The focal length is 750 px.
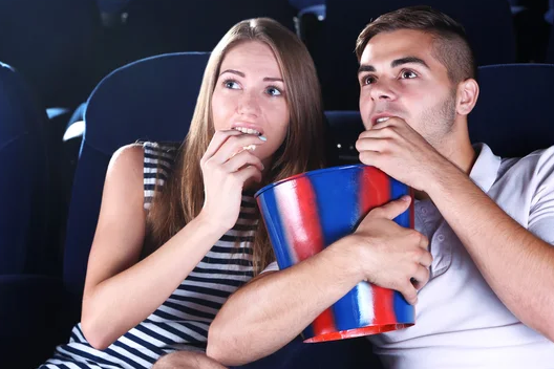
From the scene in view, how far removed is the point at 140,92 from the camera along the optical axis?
1.60 m

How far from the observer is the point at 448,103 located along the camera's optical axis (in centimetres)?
127

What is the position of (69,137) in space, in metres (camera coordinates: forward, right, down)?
(1.84, -0.51, -0.12)

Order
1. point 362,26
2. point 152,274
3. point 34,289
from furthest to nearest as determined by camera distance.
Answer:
point 362,26 → point 34,289 → point 152,274

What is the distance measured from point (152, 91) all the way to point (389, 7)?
809 mm

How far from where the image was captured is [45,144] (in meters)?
1.61

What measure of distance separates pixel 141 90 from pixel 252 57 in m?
0.37

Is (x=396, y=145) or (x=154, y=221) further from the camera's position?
(x=154, y=221)

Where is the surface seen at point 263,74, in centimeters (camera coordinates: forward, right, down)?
(131, -2, -19)

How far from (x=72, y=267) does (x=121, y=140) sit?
281mm

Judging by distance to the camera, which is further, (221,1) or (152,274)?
(221,1)

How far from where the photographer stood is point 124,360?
1276 mm

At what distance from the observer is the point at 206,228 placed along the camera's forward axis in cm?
113

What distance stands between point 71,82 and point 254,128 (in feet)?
5.52

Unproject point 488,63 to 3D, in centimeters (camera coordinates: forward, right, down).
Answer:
(204, 58, -33)

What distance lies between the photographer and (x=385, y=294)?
94cm

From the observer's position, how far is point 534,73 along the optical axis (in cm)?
140

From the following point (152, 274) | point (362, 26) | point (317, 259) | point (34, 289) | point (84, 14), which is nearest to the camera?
point (317, 259)

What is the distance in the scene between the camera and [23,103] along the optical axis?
1.61 metres

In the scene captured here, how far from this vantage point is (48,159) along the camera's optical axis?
160 centimetres

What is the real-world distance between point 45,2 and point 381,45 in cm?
173

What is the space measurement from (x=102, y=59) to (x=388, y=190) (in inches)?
88.7

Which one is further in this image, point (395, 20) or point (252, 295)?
point (395, 20)
